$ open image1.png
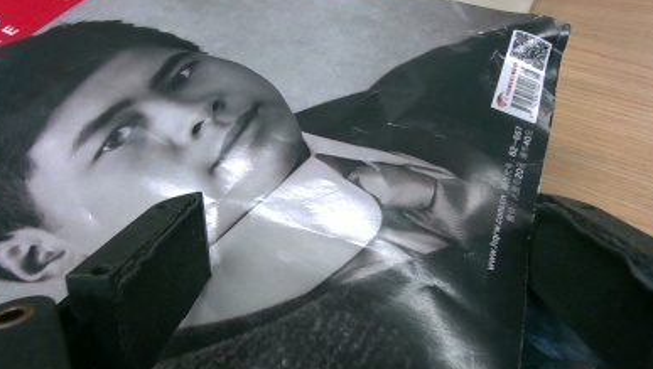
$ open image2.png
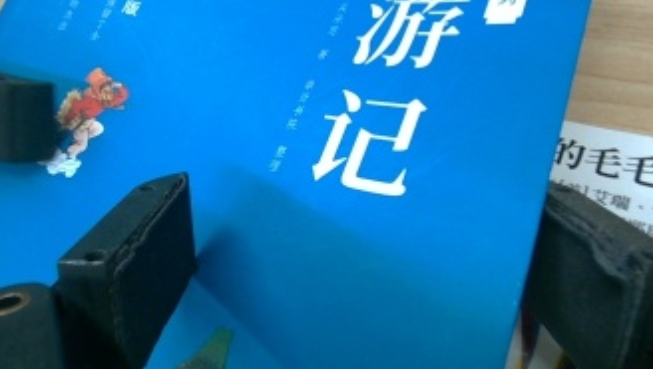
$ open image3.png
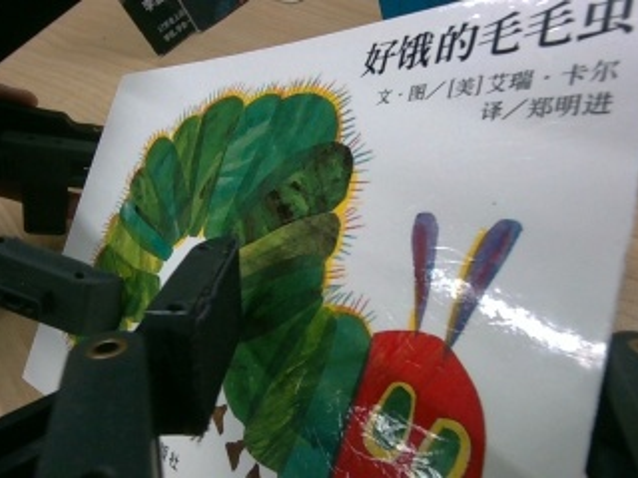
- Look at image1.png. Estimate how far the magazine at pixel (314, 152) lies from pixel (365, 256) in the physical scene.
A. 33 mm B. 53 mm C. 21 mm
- A
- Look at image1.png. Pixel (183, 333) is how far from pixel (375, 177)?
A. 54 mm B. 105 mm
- A
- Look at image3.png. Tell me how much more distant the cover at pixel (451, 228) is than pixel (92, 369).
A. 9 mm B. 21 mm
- B
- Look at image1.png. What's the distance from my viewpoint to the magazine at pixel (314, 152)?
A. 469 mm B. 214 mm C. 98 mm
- C
